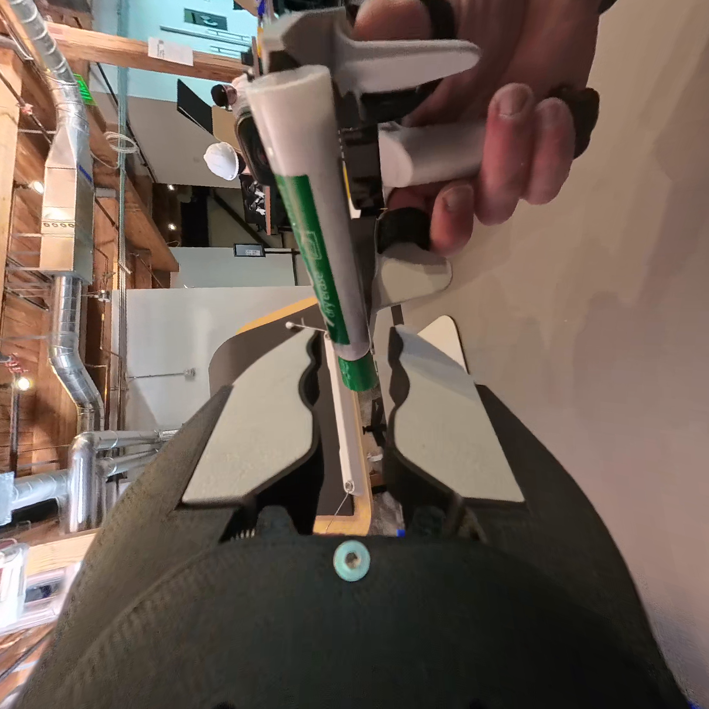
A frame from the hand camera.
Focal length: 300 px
Prompt: What's the z-distance of point (x=658, y=422) from the camera? Round it.
Response: 21 cm

Prompt: What's the spatial distance between point (x=658, y=422) and point (x=32, y=383)? Round it.
Response: 482 cm

Prompt: Point (x=660, y=286): less than 8.8 cm from camera? Return a boolean.
Response: false

Prompt: Please compare point (x=442, y=57) and point (x=646, y=256) and say which is nearer to the camera.
Response: point (x=442, y=57)

Prompt: How much distance separates the camera from point (x=132, y=298)? Round it.
Response: 441 cm

Prompt: Looking at this photo, is point (x=32, y=383) or point (x=341, y=518) farther from where the picture was taken?
Response: point (x=32, y=383)

Prompt: Based on this photo, what's the distance between point (x=132, y=298) and point (x=341, y=518)? Round it.
Response: 530 cm

